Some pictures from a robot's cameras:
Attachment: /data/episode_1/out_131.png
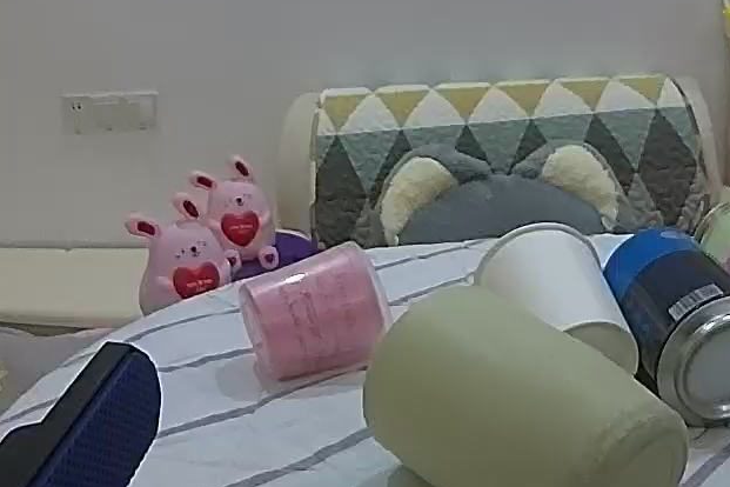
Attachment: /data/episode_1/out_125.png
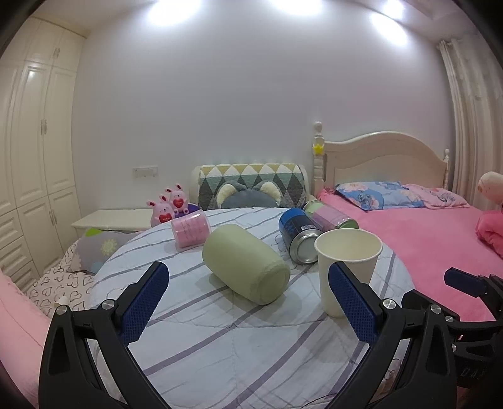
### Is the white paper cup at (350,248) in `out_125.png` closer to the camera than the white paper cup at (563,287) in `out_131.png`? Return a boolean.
True

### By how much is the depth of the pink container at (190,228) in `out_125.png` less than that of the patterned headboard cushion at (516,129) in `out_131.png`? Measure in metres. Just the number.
0.845

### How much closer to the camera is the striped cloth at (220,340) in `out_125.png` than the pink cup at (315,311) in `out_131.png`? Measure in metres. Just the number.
0.198

